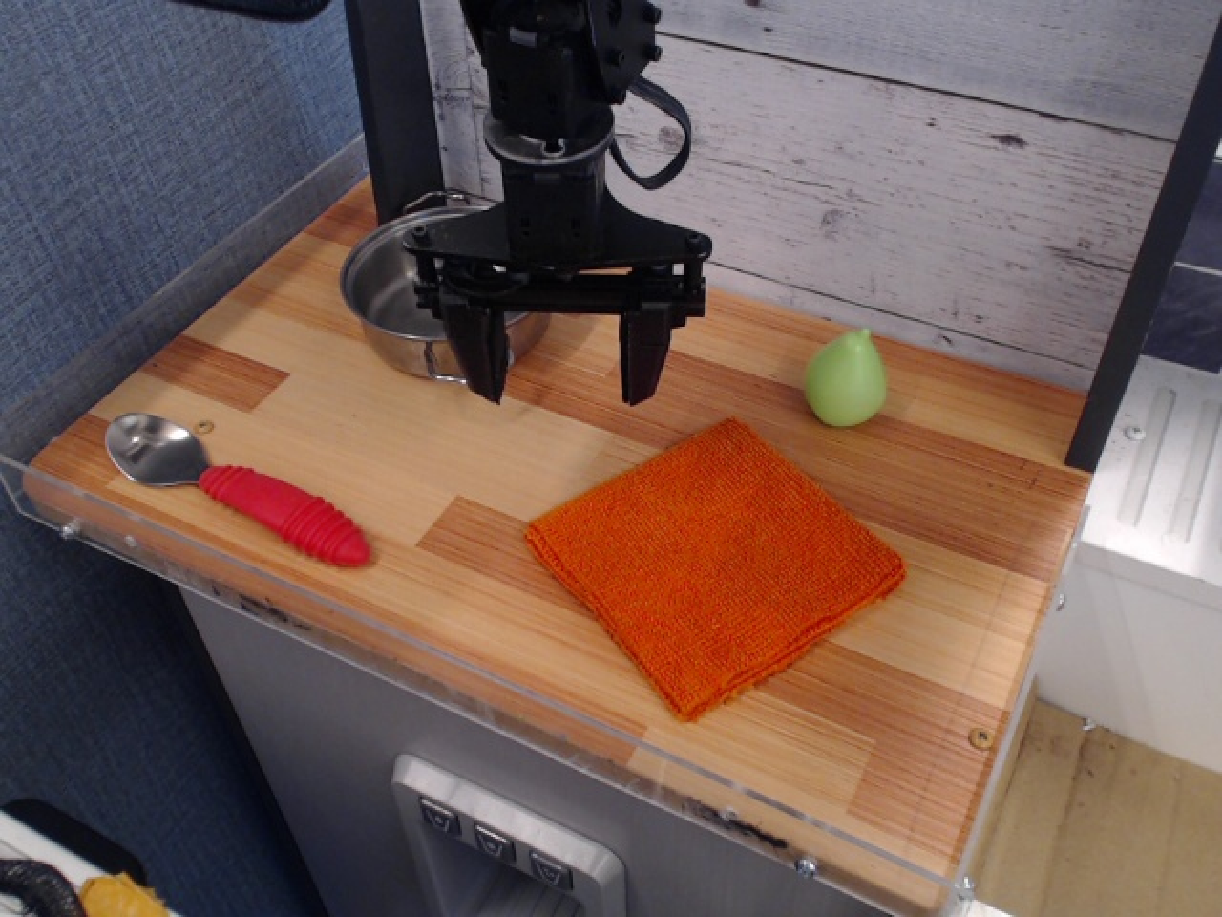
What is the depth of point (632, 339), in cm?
39.5
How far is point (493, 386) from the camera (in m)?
0.422
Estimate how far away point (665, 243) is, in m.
0.381
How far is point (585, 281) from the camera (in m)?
0.397
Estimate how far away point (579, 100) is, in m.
0.331
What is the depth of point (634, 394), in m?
0.418
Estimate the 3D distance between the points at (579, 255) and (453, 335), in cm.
5.6
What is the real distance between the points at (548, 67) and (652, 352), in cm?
11.0
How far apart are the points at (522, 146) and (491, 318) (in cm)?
8.8
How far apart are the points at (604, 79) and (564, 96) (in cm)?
1.2
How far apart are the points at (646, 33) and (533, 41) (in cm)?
4.0
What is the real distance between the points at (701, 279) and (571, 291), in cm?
4.5
